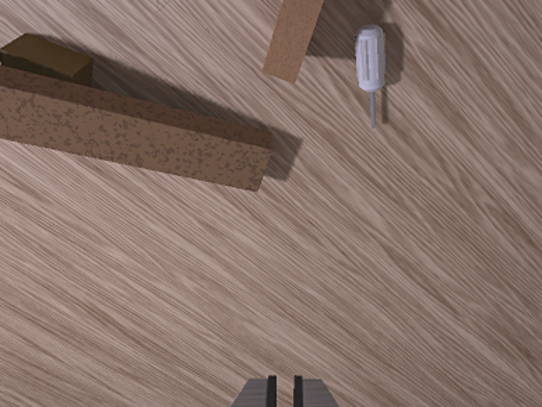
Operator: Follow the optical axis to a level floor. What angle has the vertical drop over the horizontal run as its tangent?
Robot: about 52°
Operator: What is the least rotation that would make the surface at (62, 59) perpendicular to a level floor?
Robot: about 0°
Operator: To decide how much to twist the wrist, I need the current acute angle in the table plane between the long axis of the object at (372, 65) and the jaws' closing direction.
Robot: about 81°
